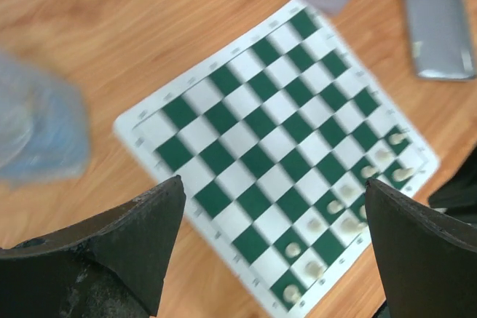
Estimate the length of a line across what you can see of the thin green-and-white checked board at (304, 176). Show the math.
Actual span: about 33.5 cm
Endpoints: (206, 59), (365, 248)
Apparent span = sqrt((365 - 206)^2 + (248 - 59)^2) = 247 px
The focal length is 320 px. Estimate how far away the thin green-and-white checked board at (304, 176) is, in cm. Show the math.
Depth = focal length * actual span / apparent span = 320 * 33.5 / 247 = 43.4 cm
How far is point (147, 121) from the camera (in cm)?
38.9
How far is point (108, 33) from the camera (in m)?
0.397
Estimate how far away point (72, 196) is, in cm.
35.4
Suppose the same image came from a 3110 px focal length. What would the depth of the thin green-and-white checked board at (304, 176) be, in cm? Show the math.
Depth = focal length * actual span / apparent span = 3110 * 33.5 / 247 = 421.8 cm
